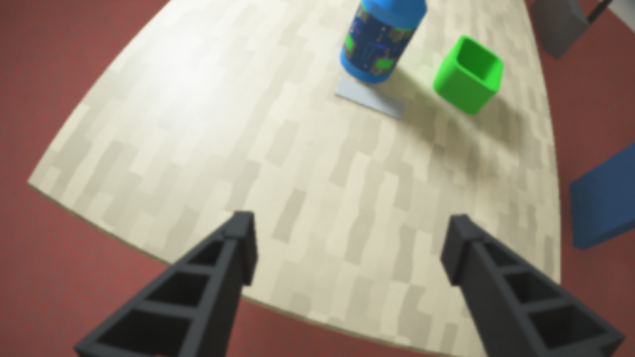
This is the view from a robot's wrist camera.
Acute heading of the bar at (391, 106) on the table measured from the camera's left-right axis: 16 degrees
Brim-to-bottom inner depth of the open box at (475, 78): 5cm
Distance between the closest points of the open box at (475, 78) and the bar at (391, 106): 6cm
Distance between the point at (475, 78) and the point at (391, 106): 10cm
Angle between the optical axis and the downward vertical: 28 degrees
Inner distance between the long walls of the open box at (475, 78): 6cm
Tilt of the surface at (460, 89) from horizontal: 90 degrees
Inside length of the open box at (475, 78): 7cm
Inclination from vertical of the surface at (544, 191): 90 degrees
